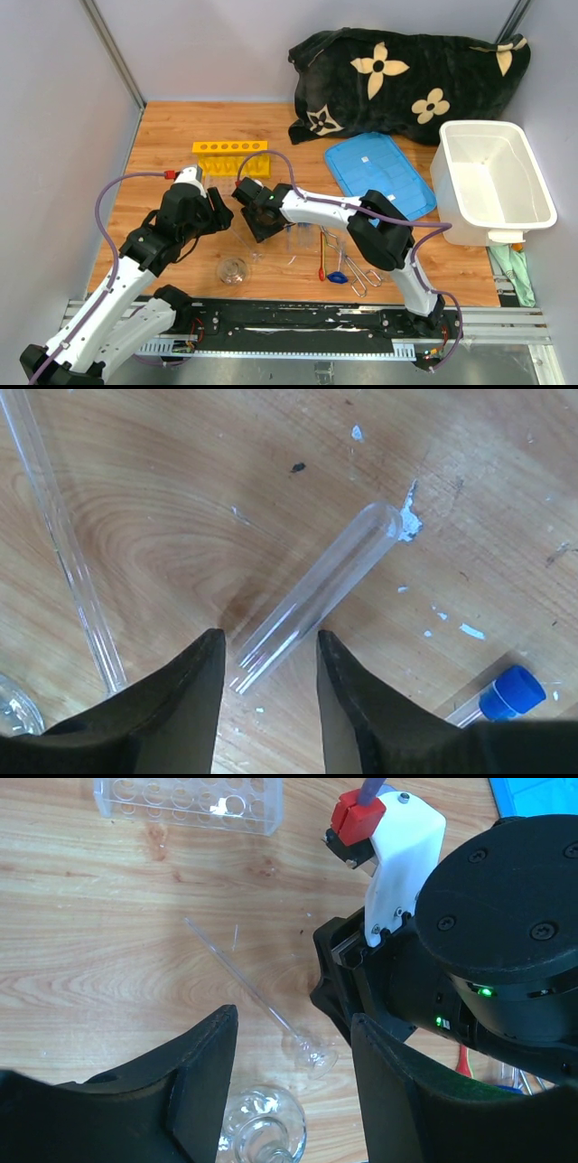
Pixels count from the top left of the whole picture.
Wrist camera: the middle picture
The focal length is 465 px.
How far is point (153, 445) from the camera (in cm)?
12.7
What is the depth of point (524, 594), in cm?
13.4
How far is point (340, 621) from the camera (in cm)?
14.7
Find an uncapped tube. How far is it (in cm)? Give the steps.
Pixel: (323, 591)
Edges: (298, 583), (329, 613)
Size in pixels = √((329 − 298)² + (613 − 583)²) = 43 px
Physical size ≈ 1.4 cm
Distance from the camera = focal length × physical size / size in pixels = 465 × 1.4 / 43 = 15.1 cm
